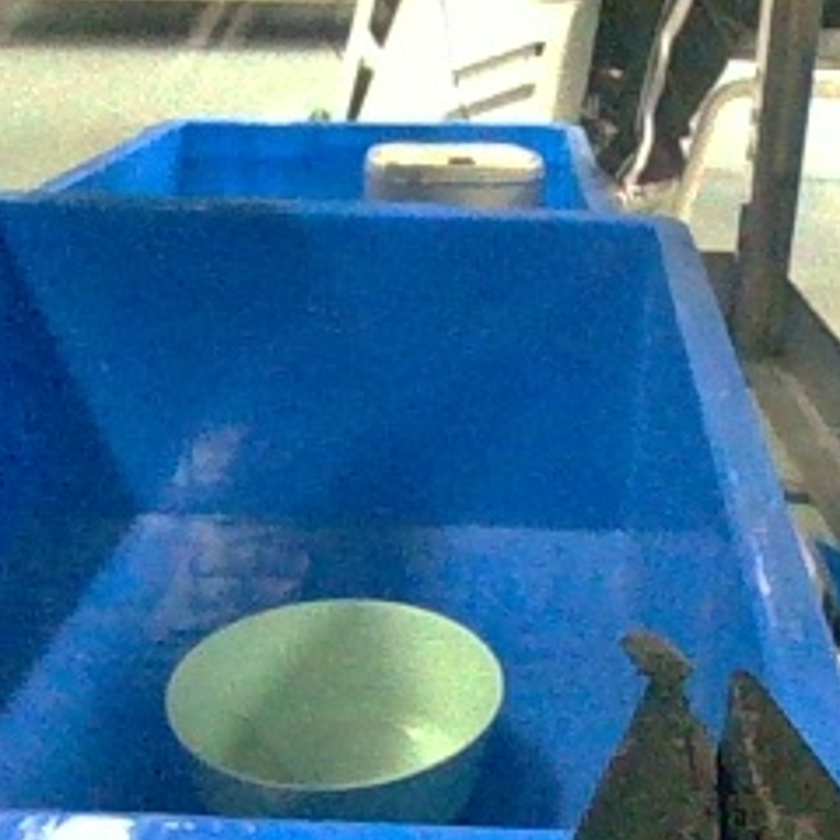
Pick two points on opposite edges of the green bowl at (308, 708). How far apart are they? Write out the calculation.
Actual size ≈ 11.8 cm
Opposite edges: (165, 704), (494, 714)
Apparent size = √((494 − 165)² + (714 − 704)²) = 329 px
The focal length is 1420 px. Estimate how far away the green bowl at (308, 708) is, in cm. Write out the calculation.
Depth = focal length × actual size / apparent size = 1420 × 11.8 / 329 = 50.9 cm
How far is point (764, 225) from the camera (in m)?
1.065
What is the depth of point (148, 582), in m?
0.672
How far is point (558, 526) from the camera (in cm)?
73.4
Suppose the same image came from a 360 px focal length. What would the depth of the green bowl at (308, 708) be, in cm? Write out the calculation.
Depth = focal length × actual size / apparent size = 360 × 11.8 / 329 = 12.9 cm
